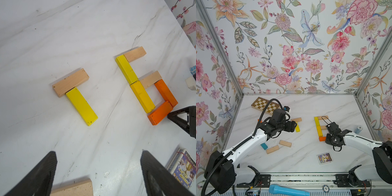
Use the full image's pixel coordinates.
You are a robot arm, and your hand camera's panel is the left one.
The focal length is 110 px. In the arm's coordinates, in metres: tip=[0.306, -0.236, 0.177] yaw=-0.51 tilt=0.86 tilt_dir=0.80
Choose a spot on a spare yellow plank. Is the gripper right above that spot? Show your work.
Spare yellow plank: pixel (81, 105)
Where the gripper would land: (77, 146)
Error right in the image ≈ 0.002 m
Error up in the image ≈ 0.082 m
Image right, in the arm's axes = (cos(yaw), sin(yaw)) = (cos(-0.51), sin(-0.51)) = (0.873, -0.488)
Image up, in the arm's axes = (-sin(yaw), cos(yaw)) = (0.488, 0.873)
Move = error right × image right + error up × image up = 0.002 × (0.873, -0.488) + 0.082 × (0.488, 0.873) = (0.042, 0.071) m
Target = tip + move = (0.306, -0.236) + (0.042, 0.071) = (0.348, -0.165) m
Length of the move = √(0.042² + 0.071²) = 0.082 m
Lined up (within 0.02 m)? 0.082 ≥ 0.02, so no
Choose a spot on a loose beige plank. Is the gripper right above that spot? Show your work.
Loose beige plank: pixel (73, 188)
Where the gripper would land: (77, 146)
Error right in the image ≈ -0.005 m
Error up in the image ≈ -0.068 m
Image right, in the arm's axes = (cos(yaw), sin(yaw)) = (cos(-0.51), sin(-0.51)) = (0.873, -0.488)
Image up, in the arm's axes = (-sin(yaw), cos(yaw)) = (0.488, 0.873)
Move = error right × image right + error up × image up = -0.005 × (0.873, -0.488) + (-0.068) × (0.488, 0.873) = (-0.038, -0.057) m
Target = tip + move = (0.306, -0.236) + (-0.038, -0.057) = (0.268, -0.293) m
Length of the move = √((-0.038)² + (-0.057)²) = 0.069 m
Lined up (within 0.02 m)? 0.069 ≥ 0.02, so no
